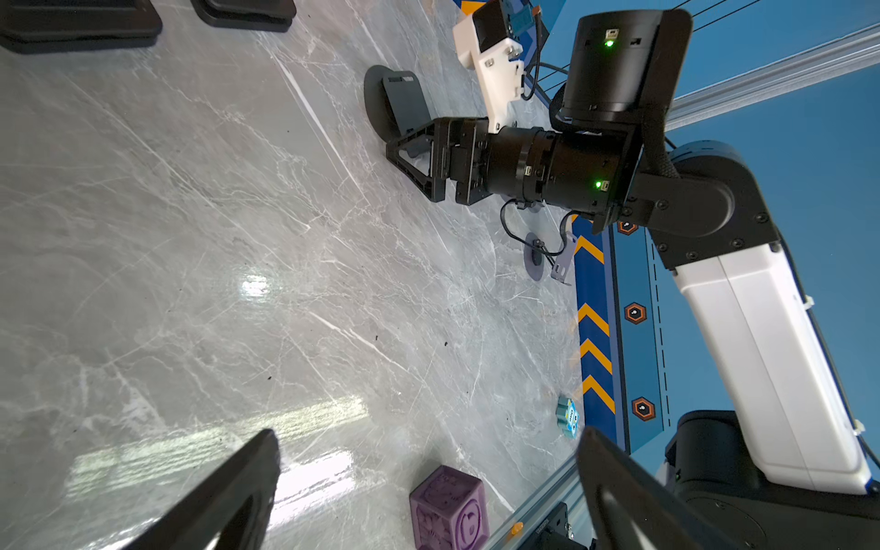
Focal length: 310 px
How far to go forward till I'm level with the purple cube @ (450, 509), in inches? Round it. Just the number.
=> 4
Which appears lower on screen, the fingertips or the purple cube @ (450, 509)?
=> the purple cube @ (450, 509)
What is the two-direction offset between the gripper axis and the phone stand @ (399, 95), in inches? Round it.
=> left: 1 and up: 4
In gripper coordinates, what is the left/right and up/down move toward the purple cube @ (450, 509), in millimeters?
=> right: 19 and down: 224
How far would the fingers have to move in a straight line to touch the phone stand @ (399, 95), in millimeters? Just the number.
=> 315
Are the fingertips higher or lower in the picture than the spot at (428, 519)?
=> higher
